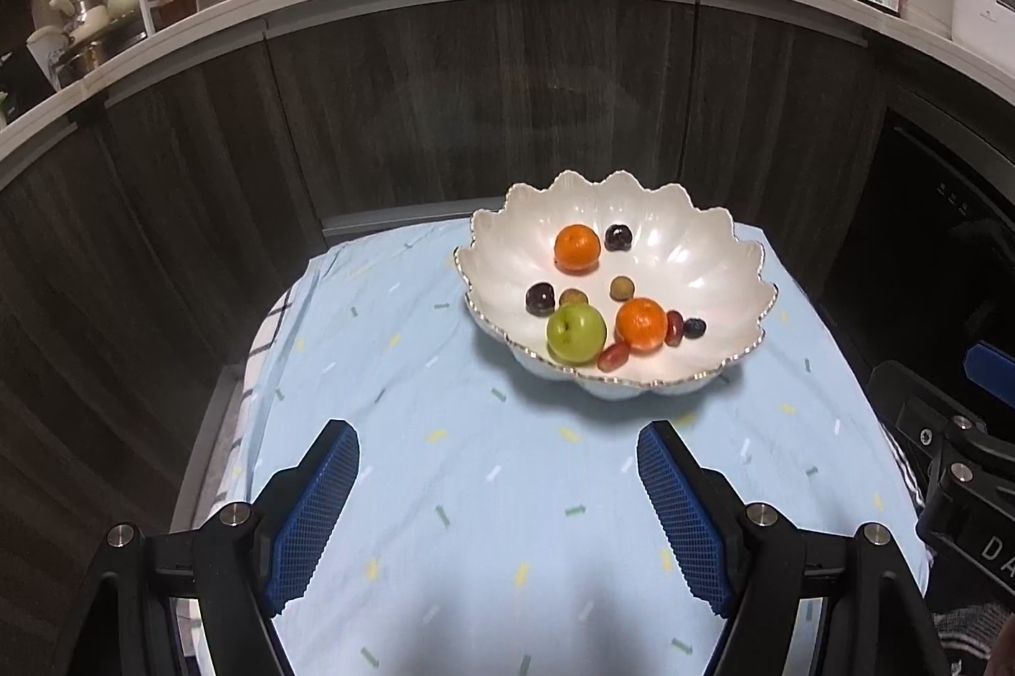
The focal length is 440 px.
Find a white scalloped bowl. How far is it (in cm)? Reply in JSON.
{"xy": [719, 254], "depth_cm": 40.3}
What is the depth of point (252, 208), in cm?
63.5
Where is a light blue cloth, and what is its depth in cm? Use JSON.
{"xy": [475, 469], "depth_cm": 30.3}
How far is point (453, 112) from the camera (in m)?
0.561
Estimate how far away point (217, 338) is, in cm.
84.0
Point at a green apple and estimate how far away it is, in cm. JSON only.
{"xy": [577, 332], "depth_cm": 33.3}
